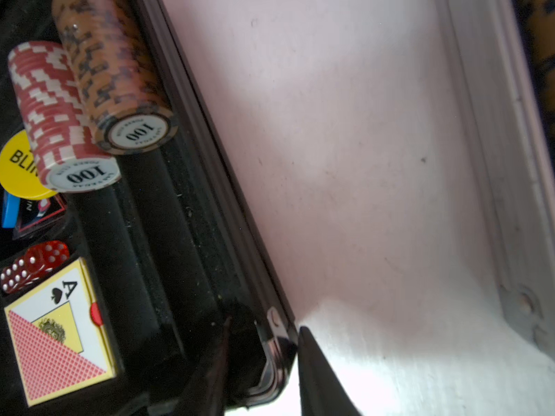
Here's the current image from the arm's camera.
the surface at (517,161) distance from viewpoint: 74 mm
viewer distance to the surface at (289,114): 122 mm
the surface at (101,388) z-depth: 121 mm
